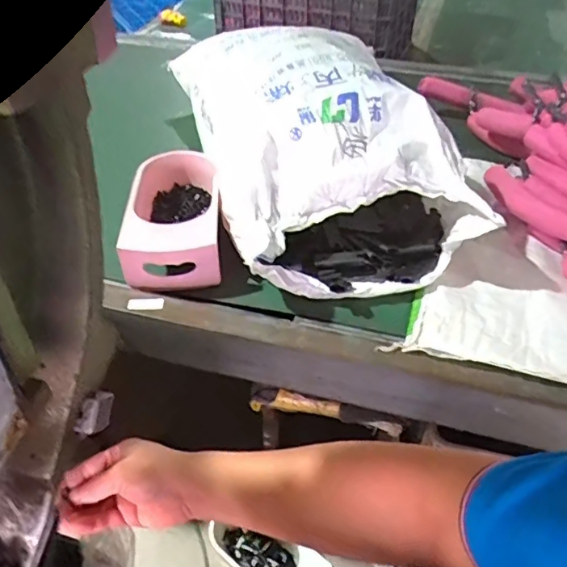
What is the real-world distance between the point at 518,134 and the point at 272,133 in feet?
2.109

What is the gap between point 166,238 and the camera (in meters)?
0.836

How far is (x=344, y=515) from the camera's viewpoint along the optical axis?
407 millimetres

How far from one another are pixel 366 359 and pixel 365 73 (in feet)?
1.581

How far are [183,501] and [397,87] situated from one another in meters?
0.725

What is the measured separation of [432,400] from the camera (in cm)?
75.0

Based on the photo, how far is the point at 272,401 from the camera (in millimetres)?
1022

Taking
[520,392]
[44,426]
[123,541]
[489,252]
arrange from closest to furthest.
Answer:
1. [44,426]
2. [123,541]
3. [520,392]
4. [489,252]

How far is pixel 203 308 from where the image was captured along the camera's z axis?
83.3cm

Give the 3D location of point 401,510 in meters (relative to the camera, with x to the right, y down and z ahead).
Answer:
(0.084, 0.162, 0.387)

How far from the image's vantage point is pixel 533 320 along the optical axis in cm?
80.0

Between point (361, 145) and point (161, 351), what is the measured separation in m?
0.457

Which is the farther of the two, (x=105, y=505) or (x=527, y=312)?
(x=527, y=312)

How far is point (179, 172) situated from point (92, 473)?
2.217 ft

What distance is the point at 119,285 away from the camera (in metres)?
0.863

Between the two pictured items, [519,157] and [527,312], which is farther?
[519,157]

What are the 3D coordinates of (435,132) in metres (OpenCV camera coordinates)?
(0.244, -0.242, 0.872)

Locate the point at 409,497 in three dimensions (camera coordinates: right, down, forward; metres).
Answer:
(0.089, 0.151, 0.385)

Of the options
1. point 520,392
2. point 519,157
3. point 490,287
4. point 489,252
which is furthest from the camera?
point 519,157

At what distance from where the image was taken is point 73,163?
0.837 ft

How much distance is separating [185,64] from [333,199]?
661 millimetres

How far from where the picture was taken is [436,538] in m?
0.374

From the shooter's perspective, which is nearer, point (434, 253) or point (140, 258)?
point (140, 258)
